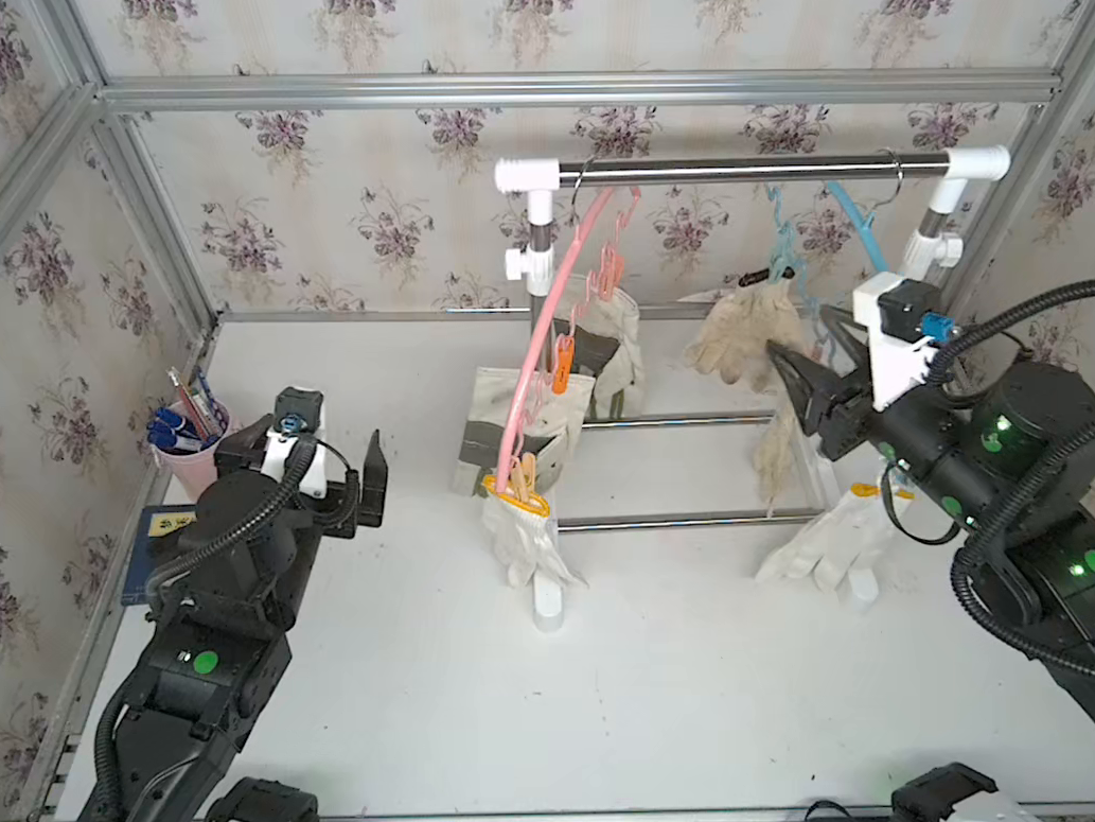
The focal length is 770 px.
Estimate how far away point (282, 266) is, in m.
1.201
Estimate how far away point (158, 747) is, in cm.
47.6
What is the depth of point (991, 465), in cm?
48.2
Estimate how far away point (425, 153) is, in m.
1.070
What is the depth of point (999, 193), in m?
1.087
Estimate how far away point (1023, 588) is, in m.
0.470
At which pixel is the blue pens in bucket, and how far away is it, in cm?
(195, 421), 98.3 cm
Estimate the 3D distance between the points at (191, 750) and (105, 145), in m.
0.821
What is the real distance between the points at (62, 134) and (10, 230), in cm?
15.7
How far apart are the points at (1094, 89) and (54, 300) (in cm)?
128.3
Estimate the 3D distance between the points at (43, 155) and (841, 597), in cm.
102.8
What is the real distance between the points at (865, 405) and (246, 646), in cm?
45.9
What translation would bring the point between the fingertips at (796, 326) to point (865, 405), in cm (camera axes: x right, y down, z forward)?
2.2, 6.3, -8.5
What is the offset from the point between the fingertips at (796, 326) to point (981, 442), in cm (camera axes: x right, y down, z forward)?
6.8, 8.4, -14.9
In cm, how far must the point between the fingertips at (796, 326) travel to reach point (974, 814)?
42.4
